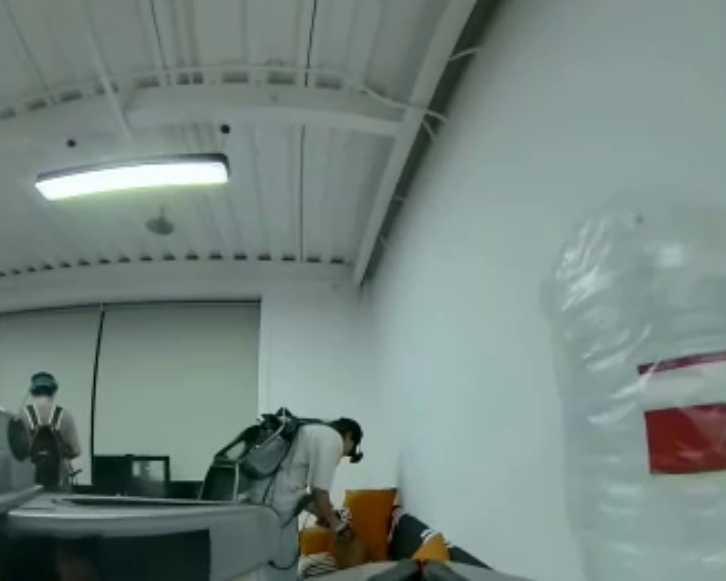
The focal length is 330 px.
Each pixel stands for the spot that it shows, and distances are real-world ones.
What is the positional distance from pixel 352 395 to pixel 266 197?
5.796ft

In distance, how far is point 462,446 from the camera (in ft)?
3.826

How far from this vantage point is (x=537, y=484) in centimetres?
69.1

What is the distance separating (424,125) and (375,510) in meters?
2.330

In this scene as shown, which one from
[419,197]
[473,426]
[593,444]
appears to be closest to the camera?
[593,444]

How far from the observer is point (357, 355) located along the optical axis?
10.138 ft

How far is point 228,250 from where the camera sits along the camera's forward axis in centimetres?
333.8

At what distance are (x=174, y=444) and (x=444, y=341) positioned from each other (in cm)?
273.2

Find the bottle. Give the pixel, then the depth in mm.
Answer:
(689, 424), 177 mm

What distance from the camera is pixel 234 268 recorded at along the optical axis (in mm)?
3452

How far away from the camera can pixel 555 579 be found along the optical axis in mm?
524

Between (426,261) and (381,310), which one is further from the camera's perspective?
(381,310)

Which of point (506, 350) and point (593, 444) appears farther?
point (506, 350)

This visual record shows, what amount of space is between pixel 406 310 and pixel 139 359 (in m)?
2.708

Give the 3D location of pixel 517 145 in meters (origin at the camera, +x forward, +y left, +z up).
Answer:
(1.049, -0.477, 0.497)

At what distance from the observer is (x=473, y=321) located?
1216mm

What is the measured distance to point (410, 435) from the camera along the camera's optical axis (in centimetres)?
181.1

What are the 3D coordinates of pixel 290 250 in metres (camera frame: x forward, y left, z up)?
(3.377, 0.691, 0.392)
